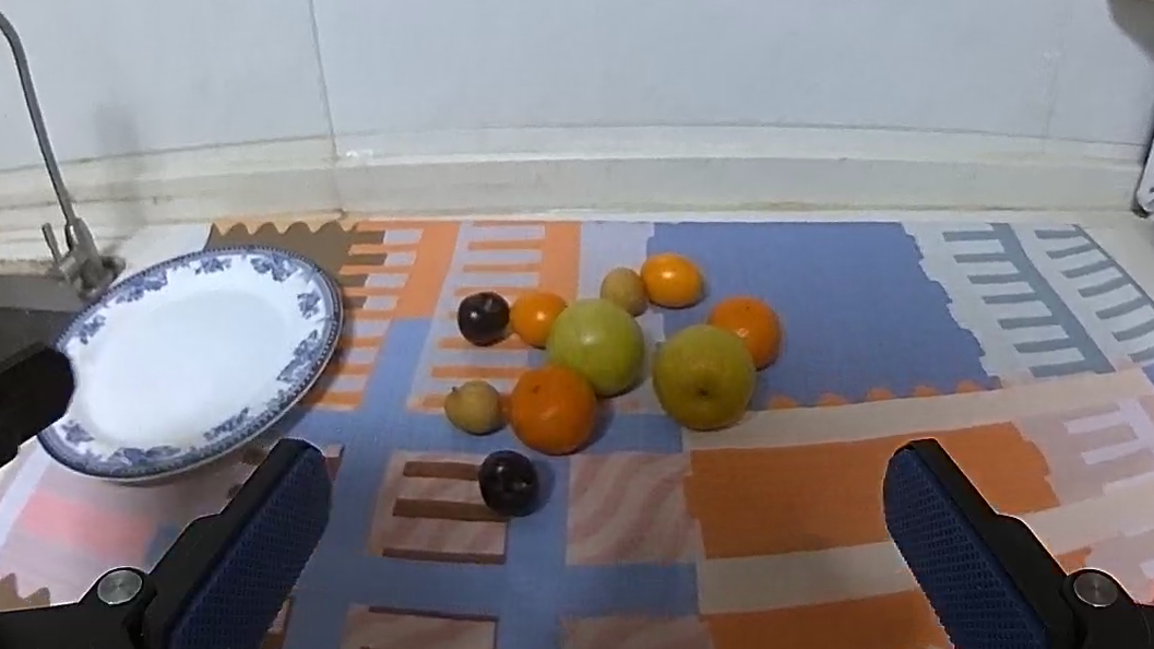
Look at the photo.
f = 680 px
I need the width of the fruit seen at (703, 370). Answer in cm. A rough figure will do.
approx. 5 cm
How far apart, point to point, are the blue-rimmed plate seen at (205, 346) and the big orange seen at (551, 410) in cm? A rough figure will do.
approx. 24 cm
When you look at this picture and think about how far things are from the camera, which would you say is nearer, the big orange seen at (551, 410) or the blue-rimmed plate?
the big orange
